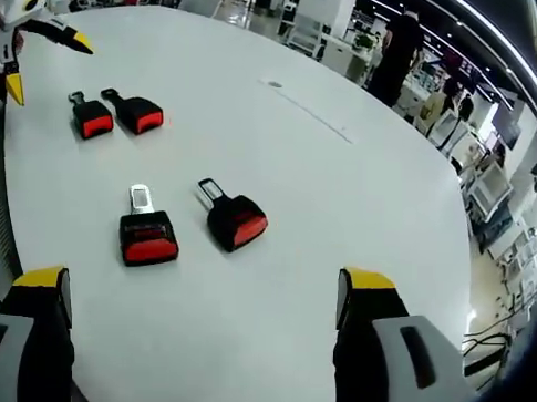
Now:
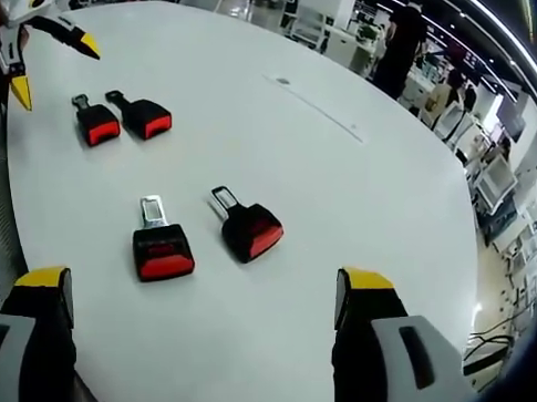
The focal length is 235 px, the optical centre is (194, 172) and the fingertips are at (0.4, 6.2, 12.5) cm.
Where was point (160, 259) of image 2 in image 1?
[145, 243]
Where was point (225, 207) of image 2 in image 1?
[211, 198]
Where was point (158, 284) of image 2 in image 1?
[144, 268]
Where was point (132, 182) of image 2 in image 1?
[123, 173]
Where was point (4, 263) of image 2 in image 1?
out of view
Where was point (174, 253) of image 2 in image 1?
[159, 237]
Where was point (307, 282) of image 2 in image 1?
[293, 273]
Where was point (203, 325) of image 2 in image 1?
[187, 309]
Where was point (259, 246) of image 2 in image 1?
[243, 235]
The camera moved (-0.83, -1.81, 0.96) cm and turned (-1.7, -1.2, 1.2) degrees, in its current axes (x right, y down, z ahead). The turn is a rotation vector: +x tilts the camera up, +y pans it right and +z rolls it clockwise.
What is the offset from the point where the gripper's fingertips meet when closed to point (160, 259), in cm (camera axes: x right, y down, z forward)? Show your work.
Match in image 1: (145, 243)
Lens distortion: too large to triangulate
Depth by eye ≈ 19.5 cm
Right of the camera ≈ -3.0 cm
Down from the camera ≈ 7.6 cm
From the fingertips = (right, down, depth) - fingertips = (-3.0, 7.6, 19.5) - (0.4, 6.2, 12.5) = (-3.4, 1.4, 7.0) cm
Would the fingertips close on that exact spot? no
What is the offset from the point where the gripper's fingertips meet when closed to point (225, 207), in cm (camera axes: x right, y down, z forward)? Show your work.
Match in image 1: (211, 198)
Lens distortion: small
Corrected for the turn = (211, 198) rotated by (1.7, 1.2, -1.2) degrees = (216, 191)
Shift in y = 191 - 207 = -16 px
Pixels from centre = 191 - 172 = 19 px
Depth = (focal length × move down - pixels from centre × move ahead) / shift = (235 × (-1.81) - 19 × 0.96) / (-16) = (-425.35 - 18.24) / (-16) = -443.59 / (-16) = 27.7 cm
Right of the camera = (x - centre x) × depth / focal length = (225 - 194) × 27.7 / 235 = 3.7 cm
Down from the camera = (y - centre y) × depth / focal length = (207 - 172) × 27.7 / 235 = 4.1 cm
From the fingertips = (right, down, depth) - fingertips = (3.7, 4.1, 27.7) - (0.4, 6.2, 12.5) = (3.3, -2.1, 15.2) cm
Would the fingertips close on that exact spot? no
